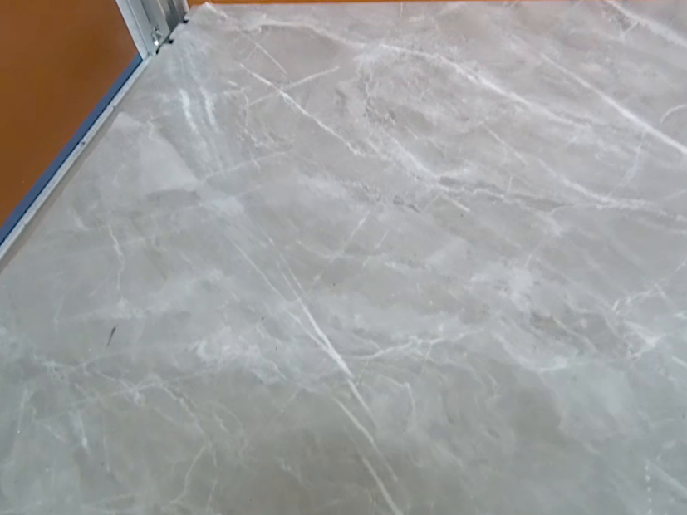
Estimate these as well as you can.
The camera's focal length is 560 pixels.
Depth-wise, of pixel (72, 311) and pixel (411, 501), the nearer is pixel (411, 501).
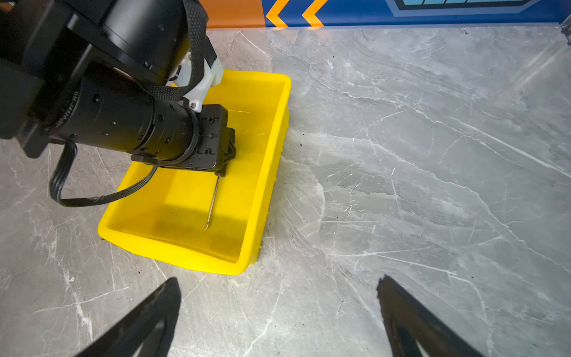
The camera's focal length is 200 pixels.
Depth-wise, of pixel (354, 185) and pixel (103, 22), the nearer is pixel (103, 22).
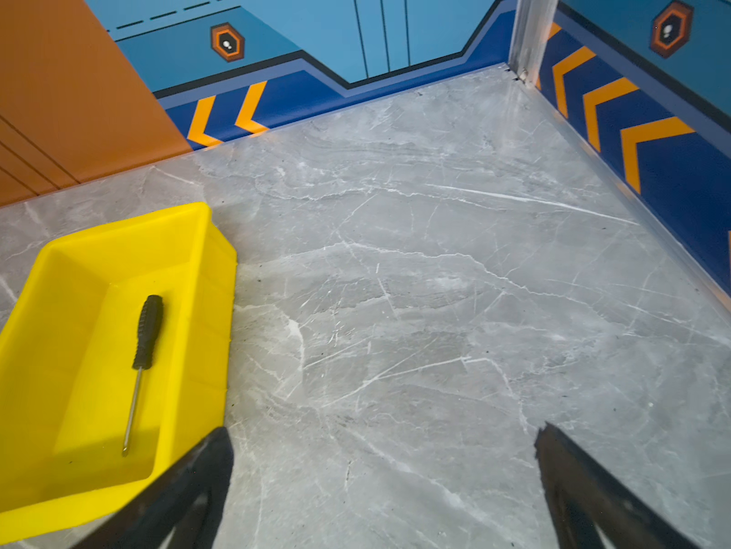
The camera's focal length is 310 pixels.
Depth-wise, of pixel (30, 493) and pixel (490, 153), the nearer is pixel (30, 493).
